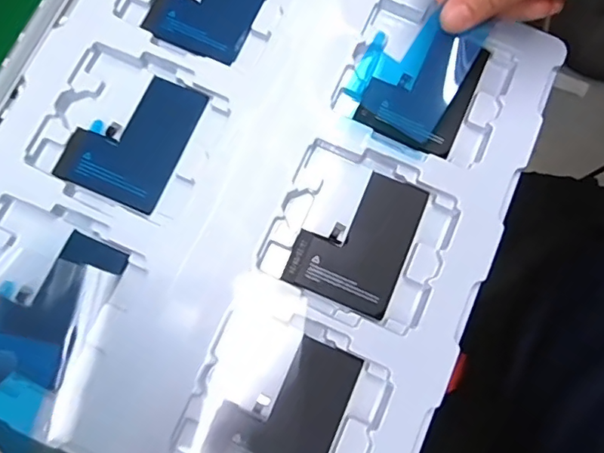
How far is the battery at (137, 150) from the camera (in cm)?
29.4
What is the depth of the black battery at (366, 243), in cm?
28.5
